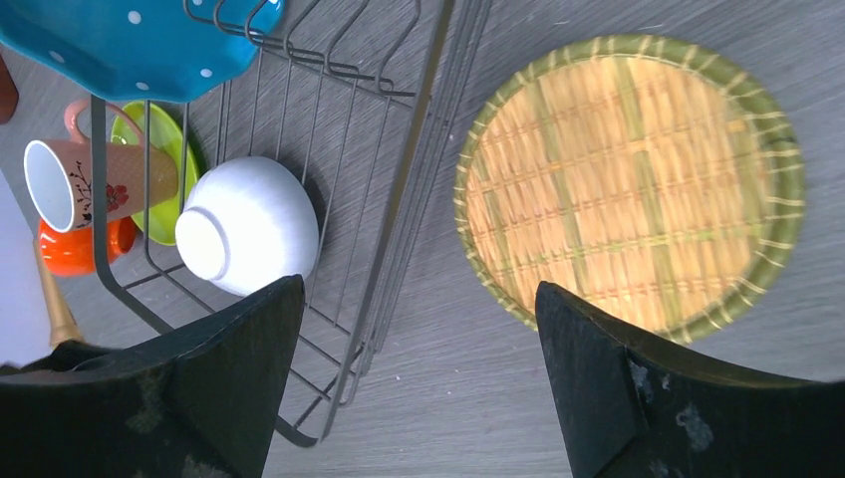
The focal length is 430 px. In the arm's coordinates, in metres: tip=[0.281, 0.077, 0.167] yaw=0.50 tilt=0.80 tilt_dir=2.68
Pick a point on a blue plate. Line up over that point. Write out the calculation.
Blue plate: pixel (128, 47)
Spot straight below the gripper: (537, 217)
Gap right in the image ≈ -0.231 m
Gap up in the image ≈ 0.101 m
Image right, in the arm's axes = (cos(yaw), sin(yaw)) = (cos(0.50), sin(0.50)) = (0.878, 0.479)
Image up, in the arm's axes = (-sin(yaw), cos(yaw)) = (-0.479, 0.878)
Move = gap right × image right + gap up × image up = -0.231 × (0.878, 0.479) + 0.101 × (-0.479, 0.878) = (-0.251, -0.022) m
Goal = tip + move = (0.281, 0.077) + (-0.251, -0.022) = (0.030, 0.055) m
Distance to move = √((-0.251)² + (-0.022)²) = 0.252 m
Lined up already (within 0.02 m)? 0.252 ≥ 0.02, so no
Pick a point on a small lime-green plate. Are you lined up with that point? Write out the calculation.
Small lime-green plate: pixel (165, 138)
Spot straight below the gripper: (537, 217)
Gap right in the image ≈ -0.378 m
Gap up in the image ≈ 0.041 m
Image right, in the arm's axes = (cos(yaw), sin(yaw)) = (cos(0.50), sin(0.50)) = (0.878, 0.479)
Image up, in the arm's axes = (-sin(yaw), cos(yaw)) = (-0.479, 0.878)
Move = gap right × image right + gap up × image up = -0.378 × (0.878, 0.479) + 0.041 × (-0.479, 0.878) = (-0.352, -0.145) m
Goal = tip + move = (0.281, 0.077) + (-0.352, -0.145) = (-0.071, -0.068) m
Distance to move = √((-0.352)² + (-0.145)²) = 0.381 m
Lined up (within 0.02 m)? 0.381 ≥ 0.02, so no
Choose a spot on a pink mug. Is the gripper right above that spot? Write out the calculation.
Pink mug: pixel (57, 158)
Spot straight below the gripper: (537, 217)
Gap right in the image ≈ -0.370 m
Gap up in the image ≈ 0.028 m
Image right, in the arm's axes = (cos(yaw), sin(yaw)) = (cos(0.50), sin(0.50)) = (0.878, 0.479)
Image up, in the arm's axes = (-sin(yaw), cos(yaw)) = (-0.479, 0.878)
Move = gap right × image right + gap up × image up = -0.370 × (0.878, 0.479) + 0.028 × (-0.479, 0.878) = (-0.338, -0.153) m
Goal = tip + move = (0.281, 0.077) + (-0.338, -0.153) = (-0.057, -0.076) m
Distance to move = √((-0.338)² + (-0.153)²) = 0.371 m
Lined up (within 0.02 m)? 0.371 ≥ 0.02, so no
